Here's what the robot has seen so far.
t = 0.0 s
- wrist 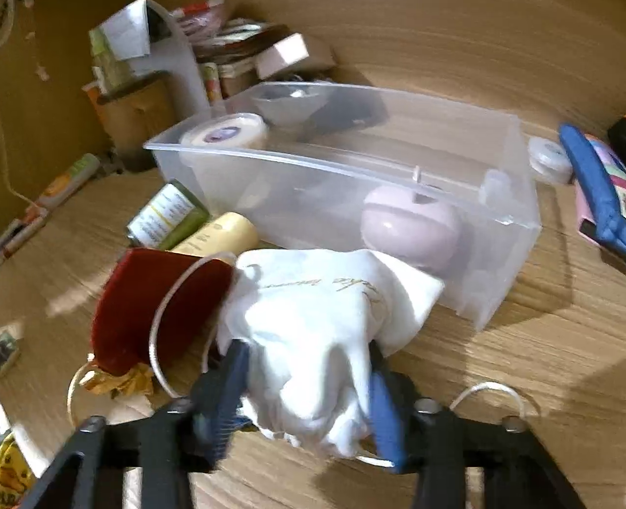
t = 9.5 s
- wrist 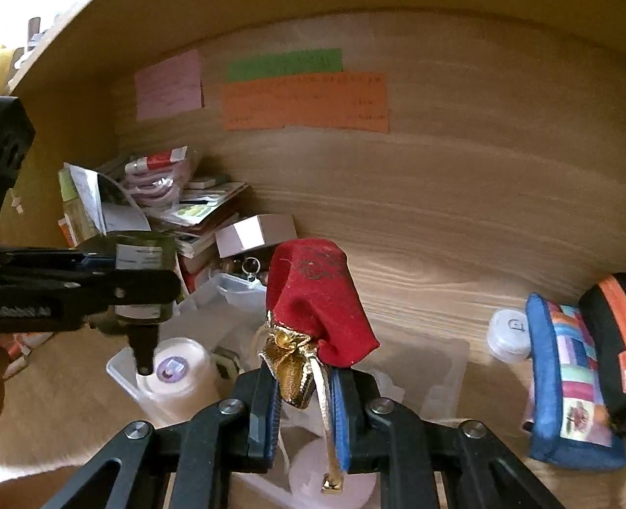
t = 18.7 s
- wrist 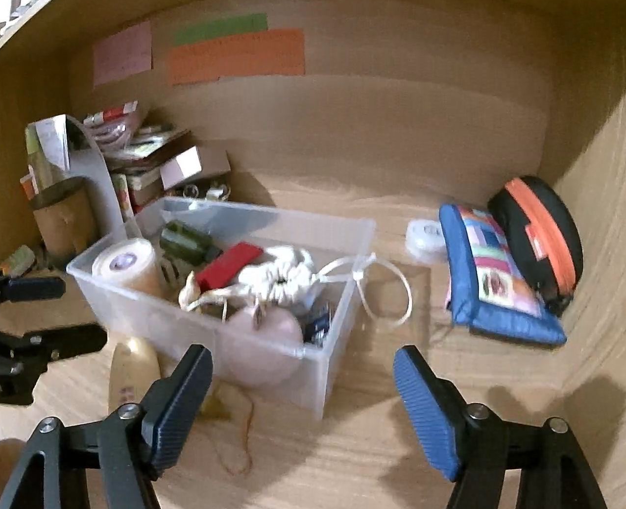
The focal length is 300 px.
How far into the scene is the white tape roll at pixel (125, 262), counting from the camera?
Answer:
24.0 cm.
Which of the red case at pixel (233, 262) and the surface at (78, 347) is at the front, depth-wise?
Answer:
The surface at (78, 347).
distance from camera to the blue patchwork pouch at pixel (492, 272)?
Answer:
23.8 cm.
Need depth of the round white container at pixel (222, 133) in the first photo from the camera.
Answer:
21.2 cm.
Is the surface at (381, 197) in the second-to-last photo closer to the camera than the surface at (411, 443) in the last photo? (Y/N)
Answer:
N.
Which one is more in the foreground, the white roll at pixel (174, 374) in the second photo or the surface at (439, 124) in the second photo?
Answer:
The white roll at pixel (174, 374) in the second photo.
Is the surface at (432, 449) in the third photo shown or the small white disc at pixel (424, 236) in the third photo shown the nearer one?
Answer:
The surface at (432, 449) in the third photo shown.
